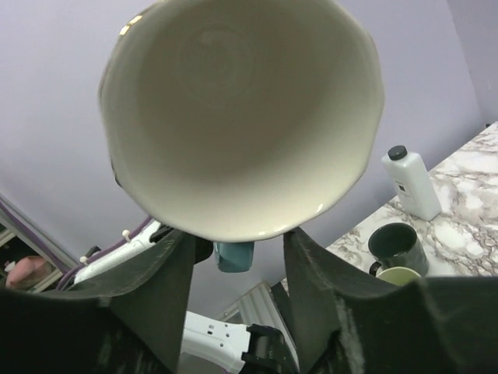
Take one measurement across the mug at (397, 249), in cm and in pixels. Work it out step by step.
True size ≈ 9.3 cm
Edge pixels: (369, 249), (422, 249)
Size in the image = 422 - 369 = 53 px
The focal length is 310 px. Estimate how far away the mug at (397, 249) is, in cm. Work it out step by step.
Depth = focal length · true size / size in the image = 310 · 9.3 / 53 = 54.4 cm
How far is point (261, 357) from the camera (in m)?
0.483
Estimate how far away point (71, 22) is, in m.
0.559
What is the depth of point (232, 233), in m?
0.115
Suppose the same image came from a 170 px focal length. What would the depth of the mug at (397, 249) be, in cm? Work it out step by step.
Depth = focal length · true size / size in the image = 170 · 9.3 / 53 = 29.8 cm
